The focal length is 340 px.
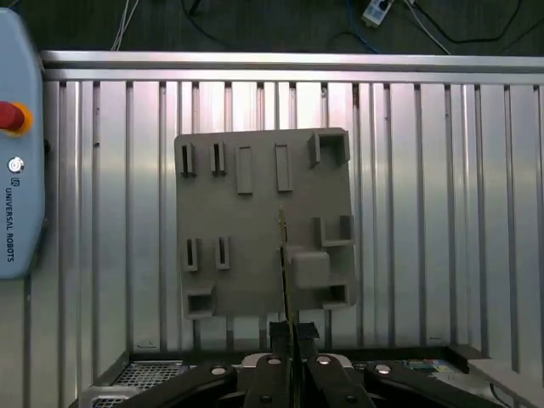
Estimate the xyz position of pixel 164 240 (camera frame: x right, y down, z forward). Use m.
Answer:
(-0.127, 0.037, 0.404)

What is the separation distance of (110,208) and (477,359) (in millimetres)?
450

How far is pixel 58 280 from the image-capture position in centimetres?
39.6

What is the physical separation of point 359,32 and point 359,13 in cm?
7.7

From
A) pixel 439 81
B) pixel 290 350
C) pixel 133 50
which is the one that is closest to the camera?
pixel 290 350

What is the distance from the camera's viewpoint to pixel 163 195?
406 mm

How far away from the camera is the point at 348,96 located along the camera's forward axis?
0.420m

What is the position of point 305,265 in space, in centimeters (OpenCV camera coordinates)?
(2.8, 4.5, 26.6)

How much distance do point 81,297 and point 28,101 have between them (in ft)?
0.744

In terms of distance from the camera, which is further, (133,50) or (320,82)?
(133,50)

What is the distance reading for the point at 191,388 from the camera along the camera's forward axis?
95mm

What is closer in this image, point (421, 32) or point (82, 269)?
point (82, 269)

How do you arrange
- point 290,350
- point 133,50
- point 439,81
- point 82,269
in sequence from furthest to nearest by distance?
point 133,50
point 439,81
point 82,269
point 290,350

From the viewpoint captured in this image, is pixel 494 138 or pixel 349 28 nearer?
pixel 494 138

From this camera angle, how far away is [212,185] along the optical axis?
40.1cm

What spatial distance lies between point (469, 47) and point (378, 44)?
374 mm

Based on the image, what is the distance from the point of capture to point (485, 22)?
1.325 m

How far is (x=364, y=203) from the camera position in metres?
0.416

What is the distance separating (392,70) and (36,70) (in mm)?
416

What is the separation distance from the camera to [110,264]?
0.400m

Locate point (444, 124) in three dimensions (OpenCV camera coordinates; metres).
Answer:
(0.220, -0.107, 0.424)

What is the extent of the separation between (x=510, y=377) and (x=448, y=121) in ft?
0.971

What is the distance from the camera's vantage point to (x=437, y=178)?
0.421 m
